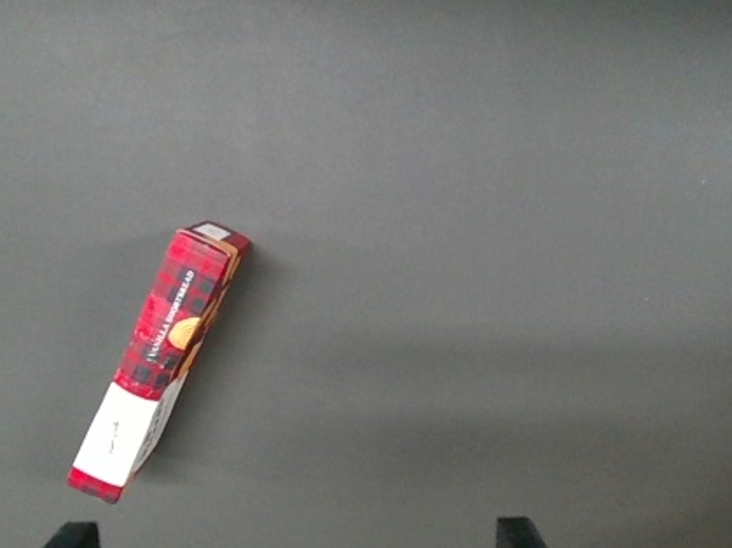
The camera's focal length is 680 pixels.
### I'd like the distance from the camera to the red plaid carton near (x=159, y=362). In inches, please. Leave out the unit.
18.4

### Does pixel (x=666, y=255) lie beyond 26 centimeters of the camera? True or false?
True.

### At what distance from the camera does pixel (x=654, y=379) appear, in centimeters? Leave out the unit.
58.2

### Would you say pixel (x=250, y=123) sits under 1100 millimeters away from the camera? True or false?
True.

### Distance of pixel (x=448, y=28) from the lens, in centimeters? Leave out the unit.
53.3

